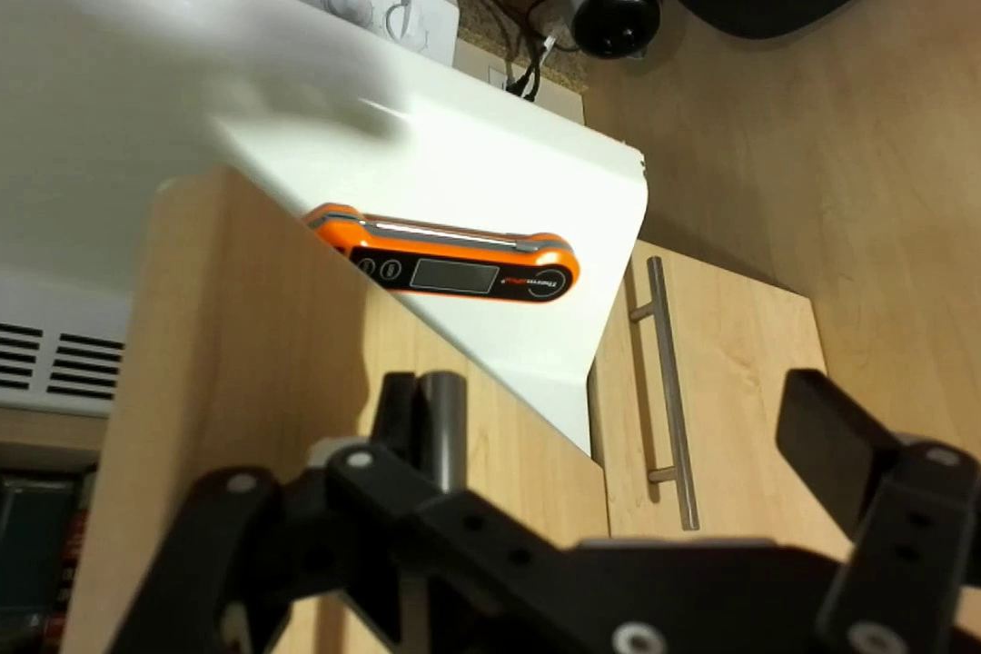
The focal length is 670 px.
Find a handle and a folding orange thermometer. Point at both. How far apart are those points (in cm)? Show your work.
Handle: at (678, 473), depth ≈ 46.5 cm
Folding orange thermometer: at (420, 257), depth ≈ 34.3 cm
Gap across the image ≈ 21.9 cm
Depth gap = 46.5 − 34.3 = 12.2 cm
Straight-line distance = √(gap across the image² + depth gap²) = √(21.9² + 12.2²) = 25.1 cm
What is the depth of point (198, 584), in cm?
8.5
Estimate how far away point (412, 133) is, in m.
0.313
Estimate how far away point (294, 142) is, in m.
0.303
